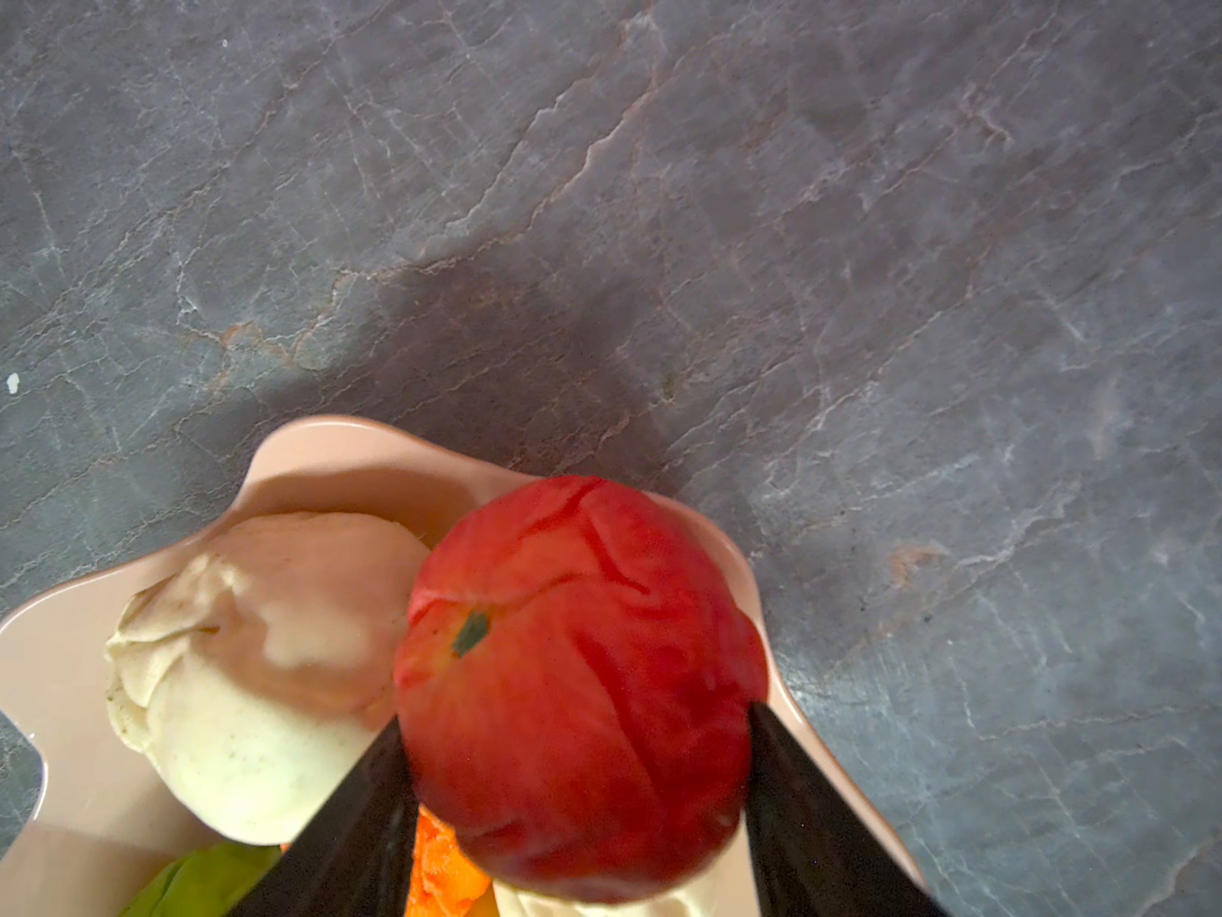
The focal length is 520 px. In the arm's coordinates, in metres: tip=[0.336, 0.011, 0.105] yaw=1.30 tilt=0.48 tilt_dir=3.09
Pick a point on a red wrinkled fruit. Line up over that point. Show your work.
Red wrinkled fruit: at (571, 651)
Where the gripper would land: (569, 740)
Error right in the picture ≈ 0.002 m
Error up in the picture ≈ 0.021 m
Picture right, in the arm's axes = (cos(yaw), sin(yaw)) = (cos(1.30), sin(1.30)) = (0.267, 0.964)
Picture up, in the arm's axes = (-sin(yaw), cos(yaw)) = (-0.964, 0.267)
Move = error right × picture right + error up × picture up = 0.002 × (0.267, 0.964) + 0.021 × (-0.964, 0.267) = (-0.020, 0.008) m
Target = tip + move = (0.336, 0.011) + (-0.020, 0.008) = (0.316, 0.019) m
Distance to move = √((-0.020)² + 0.008²) = 0.022 m
Lined up before moving (within 0.02 m)? 0.022 ≥ 0.02, so no
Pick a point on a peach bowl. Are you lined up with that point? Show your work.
Peach bowl: at (108, 829)
Where the gripper would land: (569, 740)
Error right in the picture ≈ -0.149 m
Error up in the picture ≈ -0.059 m
Picture right, in the arm's axes = (cos(yaw), sin(yaw)) = (cos(1.30), sin(1.30)) = (0.267, 0.964)
Picture up, in the arm's axes = (-sin(yaw), cos(yaw)) = (-0.964, 0.267)
Move = error right × picture right + error up × picture up = -0.149 × (0.267, 0.964) + (-0.059) × (-0.964, 0.267) = (0.017, -0.159) m
Target = tip + move = (0.336, 0.011) + (0.017, -0.159) = (0.353, -0.148) m
Distance to move = √(0.017² + (-0.159)²) = 0.160 m
Lined up (within 0.02 m)? 0.160 ≥ 0.02, so no
